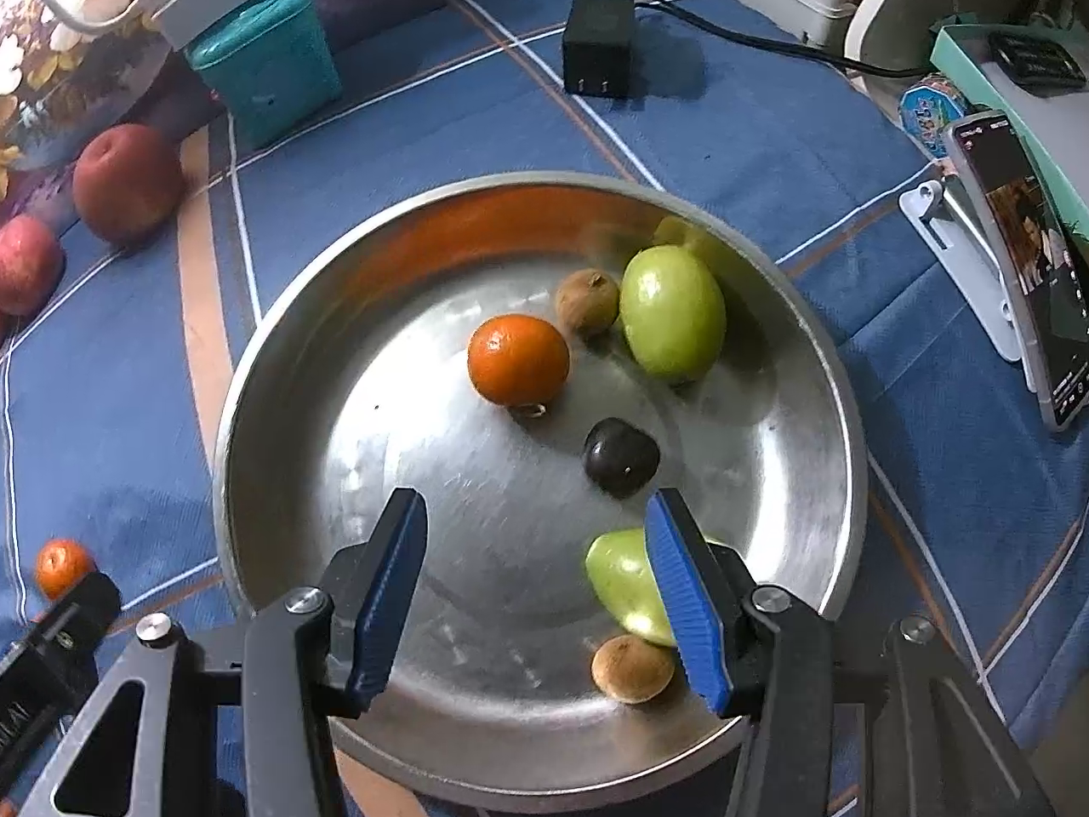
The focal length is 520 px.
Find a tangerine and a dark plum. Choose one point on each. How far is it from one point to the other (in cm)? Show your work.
Tangerine: at (518, 359), depth ≈ 17.7 cm
Dark plum: at (622, 457), depth ≈ 17.5 cm
Offset across the image ≈ 4.9 cm
Depth offset = 17.7 - 17.5 = 0.2 cm
Distance = √(offset across the image² + depth offset²) = √(4.9² + 0.2²) = 4.9 cm
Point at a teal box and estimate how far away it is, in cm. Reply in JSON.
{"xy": [267, 64], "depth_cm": 24.1}
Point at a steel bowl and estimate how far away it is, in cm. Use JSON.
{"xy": [254, 379], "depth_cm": 18.5}
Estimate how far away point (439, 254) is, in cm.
22.0
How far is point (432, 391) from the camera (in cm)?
21.1
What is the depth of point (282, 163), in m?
0.274
